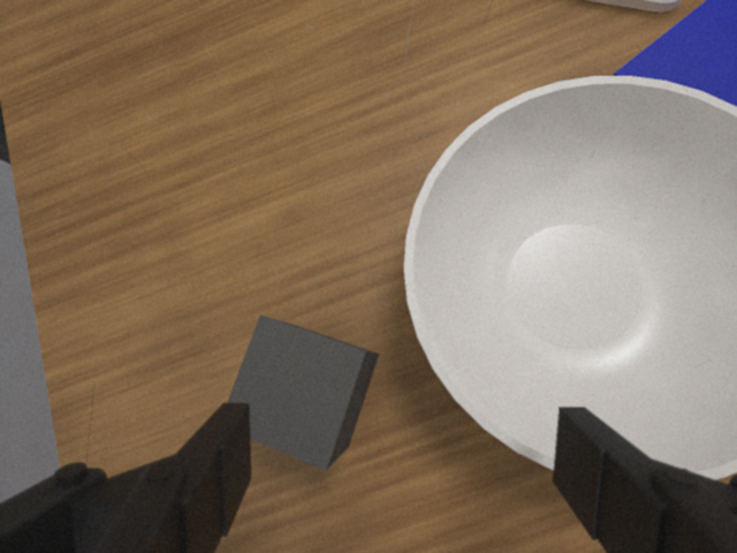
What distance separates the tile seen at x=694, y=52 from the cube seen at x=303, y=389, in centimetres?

22.1 centimetres

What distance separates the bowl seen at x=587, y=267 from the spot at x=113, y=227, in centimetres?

22.5 centimetres

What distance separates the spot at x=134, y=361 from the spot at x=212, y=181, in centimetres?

9.4 centimetres

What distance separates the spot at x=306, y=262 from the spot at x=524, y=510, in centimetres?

13.6 centimetres

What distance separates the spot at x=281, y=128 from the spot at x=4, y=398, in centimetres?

34.7 centimetres

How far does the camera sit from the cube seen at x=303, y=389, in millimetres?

148 millimetres

